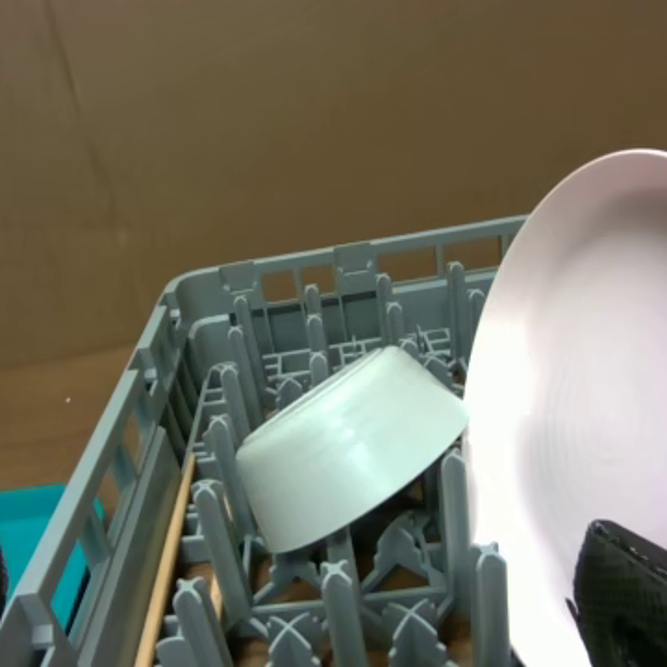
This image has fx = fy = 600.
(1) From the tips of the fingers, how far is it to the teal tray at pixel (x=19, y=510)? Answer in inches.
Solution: It's 14.3 in.
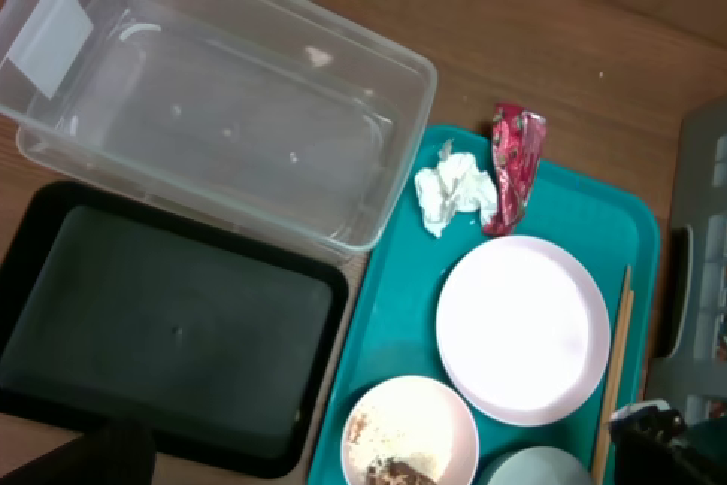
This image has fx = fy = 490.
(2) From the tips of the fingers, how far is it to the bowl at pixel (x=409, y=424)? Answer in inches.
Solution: It's 14.3 in.
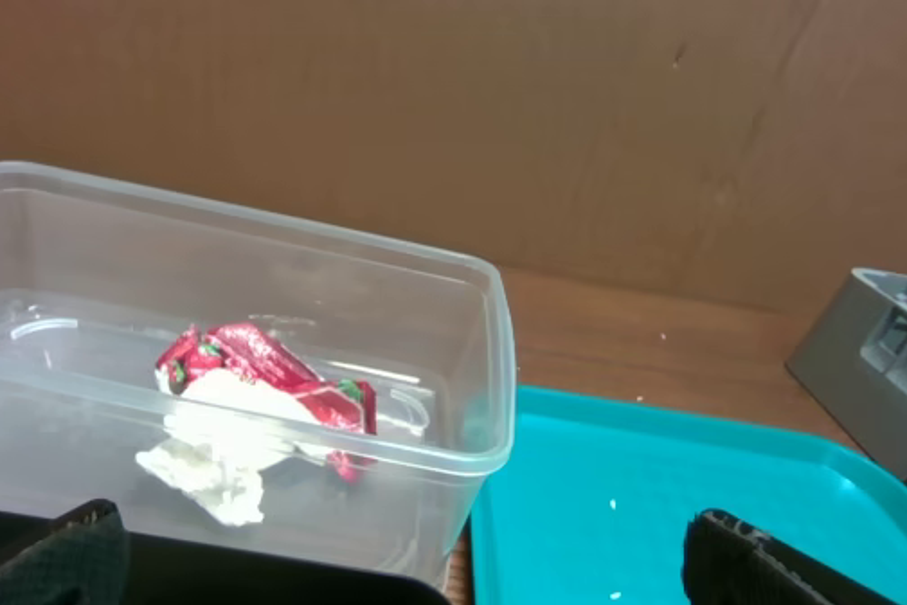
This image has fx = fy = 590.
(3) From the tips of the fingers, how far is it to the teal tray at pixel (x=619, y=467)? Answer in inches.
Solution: It's 12.4 in.
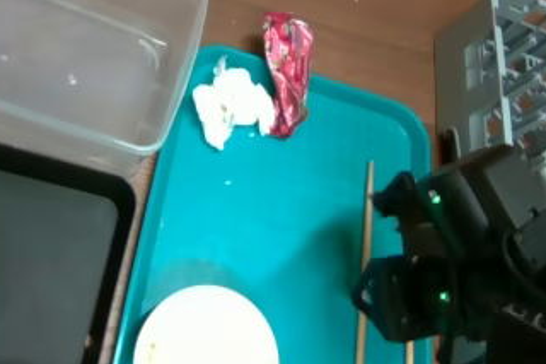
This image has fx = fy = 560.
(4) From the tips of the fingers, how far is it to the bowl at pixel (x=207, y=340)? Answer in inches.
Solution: It's 16.3 in.
